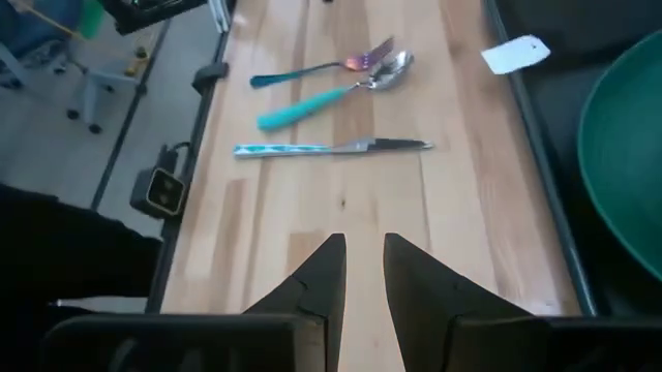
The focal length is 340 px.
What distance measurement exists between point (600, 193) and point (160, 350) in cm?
27.3

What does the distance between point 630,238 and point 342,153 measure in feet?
0.782

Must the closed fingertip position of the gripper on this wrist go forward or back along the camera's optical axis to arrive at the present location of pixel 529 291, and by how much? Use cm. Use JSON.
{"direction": "forward", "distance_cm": 13.2}

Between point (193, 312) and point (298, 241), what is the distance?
0.126 meters

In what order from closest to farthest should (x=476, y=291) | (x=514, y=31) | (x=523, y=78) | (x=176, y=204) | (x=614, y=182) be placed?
(x=476, y=291)
(x=614, y=182)
(x=523, y=78)
(x=514, y=31)
(x=176, y=204)

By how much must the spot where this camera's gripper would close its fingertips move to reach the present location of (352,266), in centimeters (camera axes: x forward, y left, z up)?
(18.6, -0.7, -4.9)

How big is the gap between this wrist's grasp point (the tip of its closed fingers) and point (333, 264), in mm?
30

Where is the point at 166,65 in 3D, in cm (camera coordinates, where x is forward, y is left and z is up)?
(233.5, 115.9, 86.5)

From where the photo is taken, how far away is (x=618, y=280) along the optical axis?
0.733 ft

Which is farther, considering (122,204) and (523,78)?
(122,204)

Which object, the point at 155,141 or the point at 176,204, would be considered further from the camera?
the point at 155,141

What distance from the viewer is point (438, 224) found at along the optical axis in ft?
0.940

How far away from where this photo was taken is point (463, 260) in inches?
10.47

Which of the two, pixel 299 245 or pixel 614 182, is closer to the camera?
pixel 614 182

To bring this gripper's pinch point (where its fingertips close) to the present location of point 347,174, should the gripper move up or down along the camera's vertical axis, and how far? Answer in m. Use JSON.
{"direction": "up", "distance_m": 0.034}

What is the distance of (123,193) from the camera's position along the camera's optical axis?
1.839m

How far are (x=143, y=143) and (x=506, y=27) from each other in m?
2.096

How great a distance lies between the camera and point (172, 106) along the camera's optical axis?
205.4 centimetres

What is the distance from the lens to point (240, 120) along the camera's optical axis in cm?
43.7

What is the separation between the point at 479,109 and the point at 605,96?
97 mm

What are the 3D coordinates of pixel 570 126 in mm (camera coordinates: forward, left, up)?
(281, -201, 53)

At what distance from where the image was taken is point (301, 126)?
39.4cm

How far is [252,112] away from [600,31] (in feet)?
1.241

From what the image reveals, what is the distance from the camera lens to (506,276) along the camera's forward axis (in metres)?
0.251

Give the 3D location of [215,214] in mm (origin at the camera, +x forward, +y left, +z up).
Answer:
(377, 130, -28)

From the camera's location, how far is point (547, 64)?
0.315 m

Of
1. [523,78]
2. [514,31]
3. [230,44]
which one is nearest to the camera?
[523,78]
